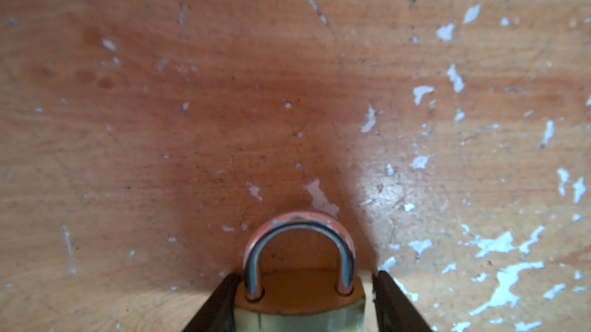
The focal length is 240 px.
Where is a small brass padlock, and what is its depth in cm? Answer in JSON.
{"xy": [298, 317], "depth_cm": 7.9}
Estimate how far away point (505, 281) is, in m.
0.106
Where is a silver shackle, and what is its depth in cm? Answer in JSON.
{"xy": [307, 220], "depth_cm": 8.4}
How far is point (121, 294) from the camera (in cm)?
9.4
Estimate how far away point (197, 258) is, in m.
0.091
